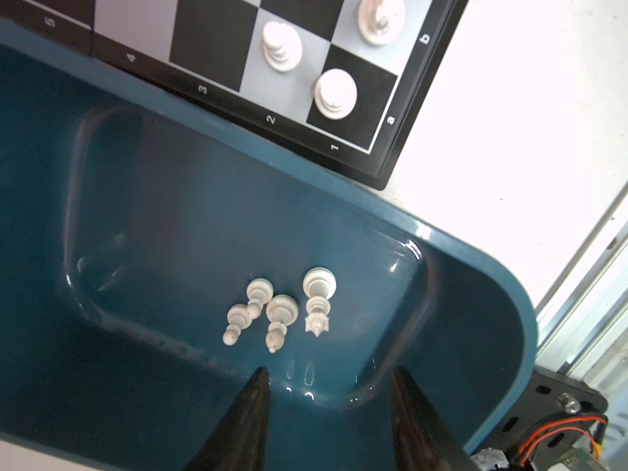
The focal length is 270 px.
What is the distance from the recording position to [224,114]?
0.409ft

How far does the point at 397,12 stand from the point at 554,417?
0.262m

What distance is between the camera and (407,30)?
10.8 cm

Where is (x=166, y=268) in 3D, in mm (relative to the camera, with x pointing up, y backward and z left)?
(-19, -169, 90)

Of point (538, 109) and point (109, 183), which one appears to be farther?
point (109, 183)

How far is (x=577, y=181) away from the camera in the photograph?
0.140m

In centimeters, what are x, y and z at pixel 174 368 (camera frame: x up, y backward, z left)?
(-8.2, -18.1, 9.2)

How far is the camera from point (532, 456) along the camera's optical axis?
0.200 m

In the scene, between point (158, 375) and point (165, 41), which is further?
point (158, 375)

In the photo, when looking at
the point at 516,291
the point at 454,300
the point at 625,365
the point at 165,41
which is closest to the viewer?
the point at 516,291

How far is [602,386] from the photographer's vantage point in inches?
7.06

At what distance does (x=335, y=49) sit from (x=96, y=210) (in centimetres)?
15.3

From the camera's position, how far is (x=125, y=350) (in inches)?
6.99

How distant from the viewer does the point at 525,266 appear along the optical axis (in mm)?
158

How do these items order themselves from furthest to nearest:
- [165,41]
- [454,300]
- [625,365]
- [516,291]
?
[625,365] → [454,300] → [165,41] → [516,291]

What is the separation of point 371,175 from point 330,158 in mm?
21

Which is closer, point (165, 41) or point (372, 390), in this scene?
point (165, 41)

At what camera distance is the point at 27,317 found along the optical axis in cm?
15.2

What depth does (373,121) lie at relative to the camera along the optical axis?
0.121 metres

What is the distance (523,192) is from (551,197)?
17 mm

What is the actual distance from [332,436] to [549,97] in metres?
0.225

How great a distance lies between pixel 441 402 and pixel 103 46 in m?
0.224

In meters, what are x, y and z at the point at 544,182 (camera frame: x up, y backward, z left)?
(0.027, -0.141, -0.128)
